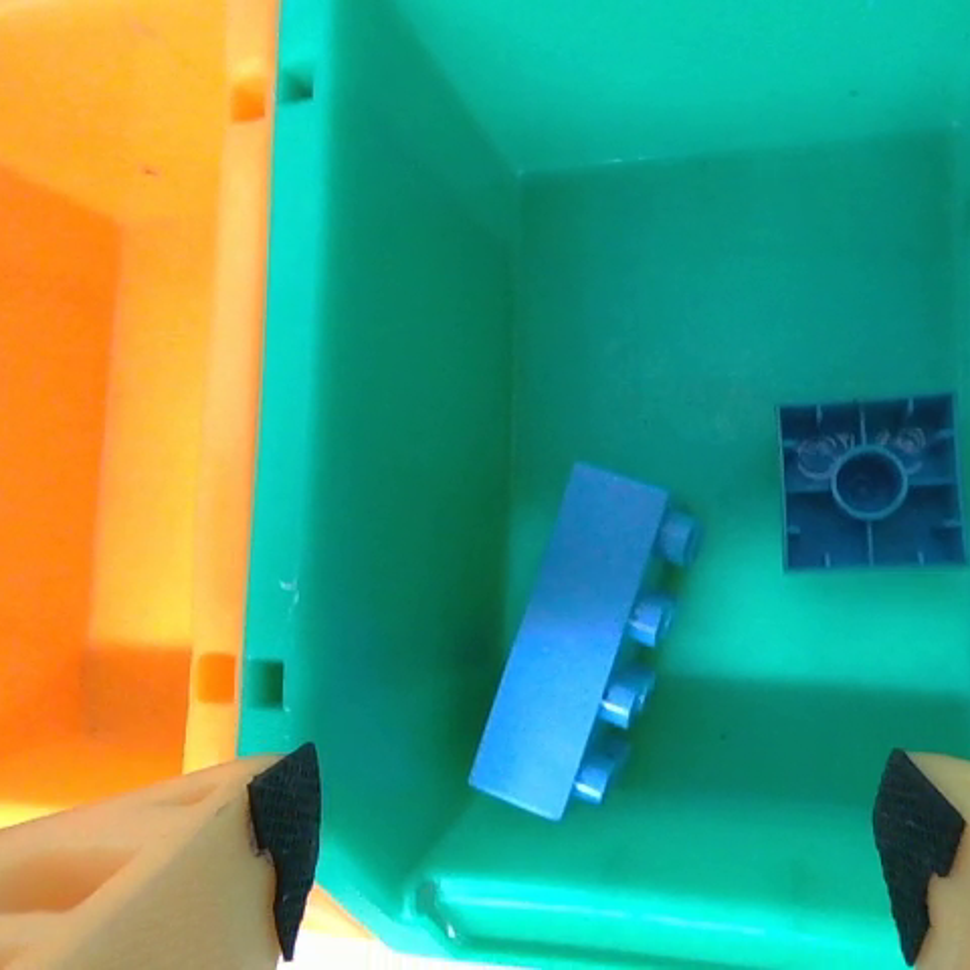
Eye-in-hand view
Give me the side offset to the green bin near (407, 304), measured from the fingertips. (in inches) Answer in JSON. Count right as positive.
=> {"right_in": -1.3}
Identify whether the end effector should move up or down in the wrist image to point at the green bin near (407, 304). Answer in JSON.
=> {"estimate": "up"}
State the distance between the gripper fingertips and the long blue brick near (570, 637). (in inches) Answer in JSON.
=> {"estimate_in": 2.0}
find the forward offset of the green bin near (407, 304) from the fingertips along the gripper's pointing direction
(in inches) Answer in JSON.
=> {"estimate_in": 2.7}
